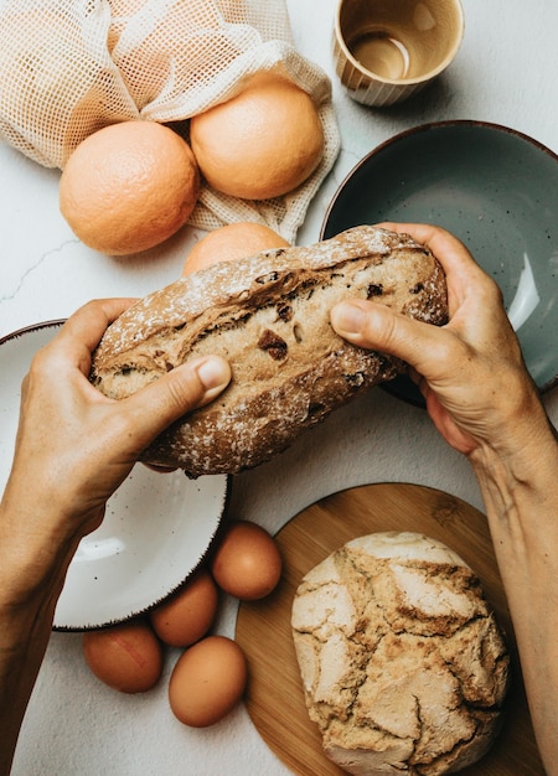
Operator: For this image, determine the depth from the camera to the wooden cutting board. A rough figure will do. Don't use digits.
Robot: sixty-one centimetres
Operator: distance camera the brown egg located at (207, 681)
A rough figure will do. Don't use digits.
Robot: fifty-eight centimetres
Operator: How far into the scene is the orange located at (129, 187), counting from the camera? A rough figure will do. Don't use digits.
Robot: fifty-six centimetres
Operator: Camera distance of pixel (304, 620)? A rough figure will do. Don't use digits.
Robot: fifty-seven centimetres
